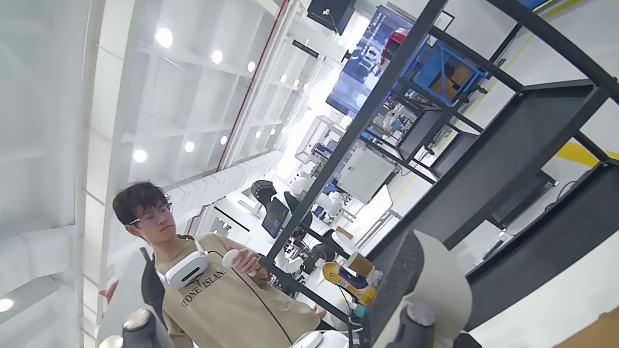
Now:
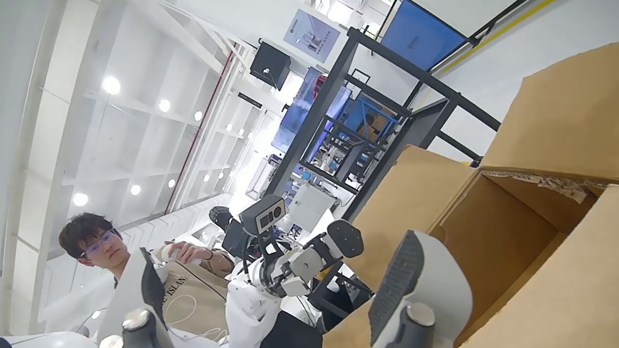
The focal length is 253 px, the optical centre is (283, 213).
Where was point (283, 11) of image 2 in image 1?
out of view
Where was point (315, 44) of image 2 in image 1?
out of view
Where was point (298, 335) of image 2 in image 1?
out of view
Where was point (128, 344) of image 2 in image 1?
on the gripper
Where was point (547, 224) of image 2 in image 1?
out of view
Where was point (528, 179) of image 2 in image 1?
out of view
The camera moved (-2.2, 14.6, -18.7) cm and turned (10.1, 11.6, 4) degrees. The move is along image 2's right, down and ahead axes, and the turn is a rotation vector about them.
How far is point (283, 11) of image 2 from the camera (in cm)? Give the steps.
Same point in image 1: out of view, so can't triangulate
Depth by eye ~ 303.1 cm
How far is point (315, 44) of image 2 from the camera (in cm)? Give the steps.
Same point in image 1: out of view, so can't triangulate
Depth by eye ~ 308.7 cm
